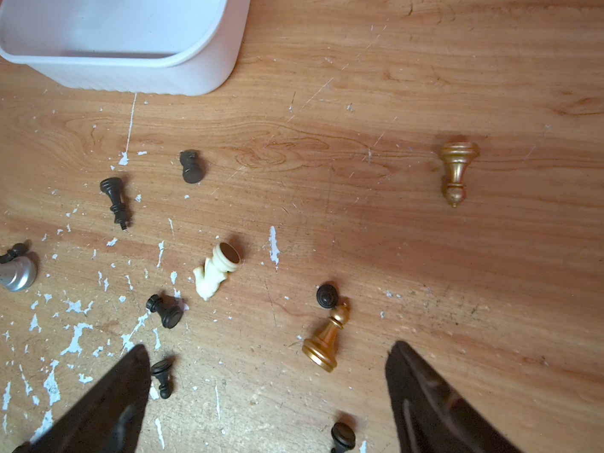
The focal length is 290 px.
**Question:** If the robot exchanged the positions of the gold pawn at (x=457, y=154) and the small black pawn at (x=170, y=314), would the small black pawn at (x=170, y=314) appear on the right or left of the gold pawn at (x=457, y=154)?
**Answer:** right

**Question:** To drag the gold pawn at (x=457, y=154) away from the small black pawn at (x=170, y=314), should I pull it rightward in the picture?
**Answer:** yes

